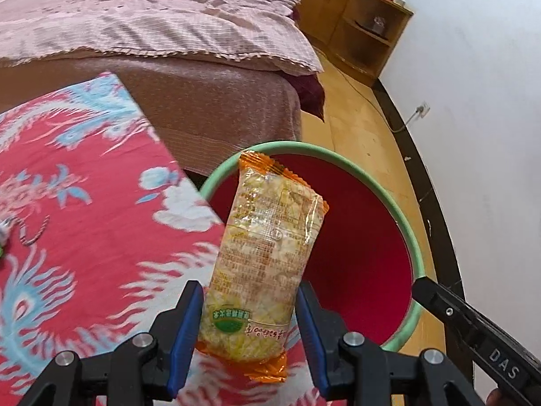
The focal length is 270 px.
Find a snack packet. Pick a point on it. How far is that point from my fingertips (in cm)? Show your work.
Where the fingertips would meet: at (251, 289), depth ≈ 13.1 cm
Snack packet: at (264, 253), depth ≈ 11.5 cm
Ahead = object depth - fingertip depth = 11.5 - 13.1 = -1.6 cm
Right of the fingertips ≈ 0.6 cm
Down from the fingertips ≈ -2.0 cm
Total distance = √(ahead² + right² + down²) = √((-1.6)² + 0.6² + (-2.0)²) = 2.6 cm
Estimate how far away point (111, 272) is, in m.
0.154
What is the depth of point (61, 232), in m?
0.158
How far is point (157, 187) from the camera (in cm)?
20.0
